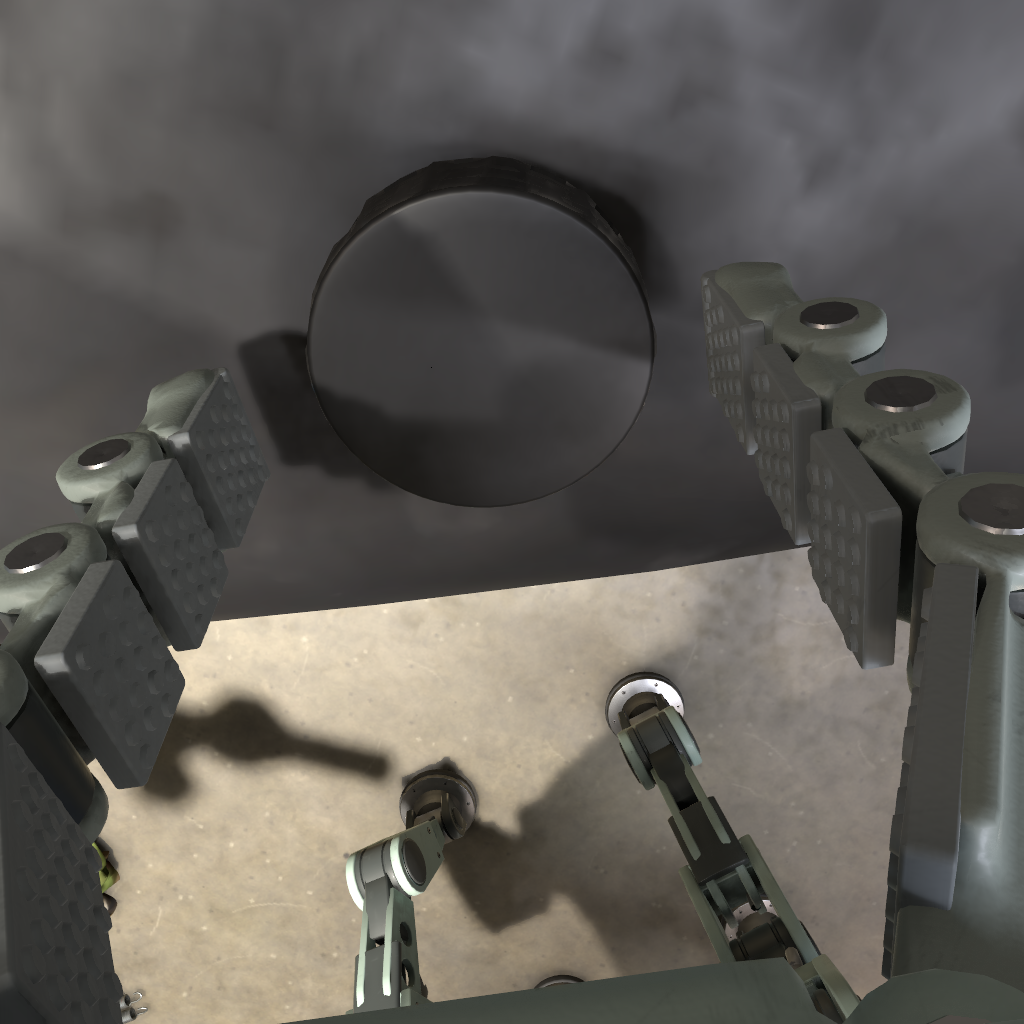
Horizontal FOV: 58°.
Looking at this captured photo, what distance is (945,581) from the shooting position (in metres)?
0.082

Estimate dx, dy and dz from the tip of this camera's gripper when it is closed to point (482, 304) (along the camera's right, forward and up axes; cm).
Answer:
(0.1, 0.9, 2.0)

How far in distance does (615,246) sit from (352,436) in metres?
0.059

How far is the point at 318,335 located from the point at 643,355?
5.7 centimetres

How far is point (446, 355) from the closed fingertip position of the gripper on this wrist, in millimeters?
19

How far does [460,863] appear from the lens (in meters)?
1.160

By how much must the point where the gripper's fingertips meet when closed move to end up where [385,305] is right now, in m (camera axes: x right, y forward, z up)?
(-0.015, 0.009, 0.020)

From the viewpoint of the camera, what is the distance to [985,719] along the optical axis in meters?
0.069

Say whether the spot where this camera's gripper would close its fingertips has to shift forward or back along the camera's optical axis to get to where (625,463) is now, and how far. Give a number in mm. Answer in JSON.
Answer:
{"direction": "forward", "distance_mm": 59}

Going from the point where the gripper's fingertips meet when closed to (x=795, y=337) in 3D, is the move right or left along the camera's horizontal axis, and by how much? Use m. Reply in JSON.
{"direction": "right", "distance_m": 0.044}

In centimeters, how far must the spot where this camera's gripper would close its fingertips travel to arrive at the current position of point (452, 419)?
2.2

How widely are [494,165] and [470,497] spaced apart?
61mm

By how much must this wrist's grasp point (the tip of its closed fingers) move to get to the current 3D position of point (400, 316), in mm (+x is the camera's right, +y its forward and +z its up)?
(-13, 10, 18)

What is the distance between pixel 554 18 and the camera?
15.6 centimetres

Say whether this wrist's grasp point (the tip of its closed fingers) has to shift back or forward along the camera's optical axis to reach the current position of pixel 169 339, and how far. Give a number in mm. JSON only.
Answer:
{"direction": "forward", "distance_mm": 26}

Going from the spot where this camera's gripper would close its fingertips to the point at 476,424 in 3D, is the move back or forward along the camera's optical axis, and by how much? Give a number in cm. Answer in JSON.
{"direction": "forward", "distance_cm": 2.2}

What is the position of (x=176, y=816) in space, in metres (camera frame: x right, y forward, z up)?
(-0.415, 1.137, -0.376)

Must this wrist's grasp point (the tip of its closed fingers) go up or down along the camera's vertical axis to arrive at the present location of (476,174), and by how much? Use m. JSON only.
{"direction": "up", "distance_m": 0.041}

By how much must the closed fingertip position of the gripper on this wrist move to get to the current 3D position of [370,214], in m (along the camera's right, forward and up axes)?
(-0.018, 0.007, 0.035)

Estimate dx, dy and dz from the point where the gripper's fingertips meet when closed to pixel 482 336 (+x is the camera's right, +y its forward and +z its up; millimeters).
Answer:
(1, 12, 15)
